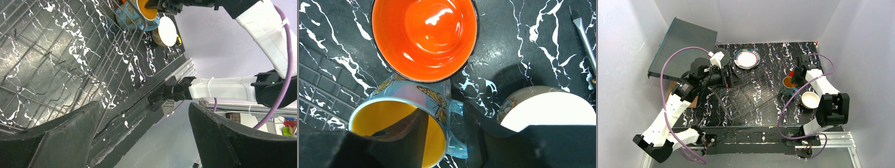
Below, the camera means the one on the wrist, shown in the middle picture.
<question>Are the camera and the worktop seen at <516, 48> separated by more than 500 millimeters?</question>
<answer>Nope.</answer>
<question>what depth is the orange cup seen at <423, 35> at
Reply in plain English.</question>
<answer>The depth is 188 millimeters.</answer>
<question>At what distance from the camera does the point at <428, 109> appear? Reply in plain English.</question>
<answer>It's roughly 116 millimeters from the lens.</answer>
